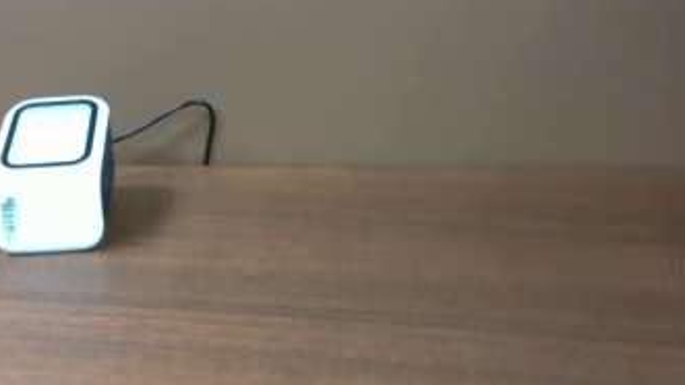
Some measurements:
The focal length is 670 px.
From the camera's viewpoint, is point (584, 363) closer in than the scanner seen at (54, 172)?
Yes.

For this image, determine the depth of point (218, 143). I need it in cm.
62.8 centimetres.

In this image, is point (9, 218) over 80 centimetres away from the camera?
No.

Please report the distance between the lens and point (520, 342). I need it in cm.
41.2 centimetres.

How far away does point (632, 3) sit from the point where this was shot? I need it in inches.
22.5 inches.

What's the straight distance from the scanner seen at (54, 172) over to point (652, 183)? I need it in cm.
48.3 centimetres.

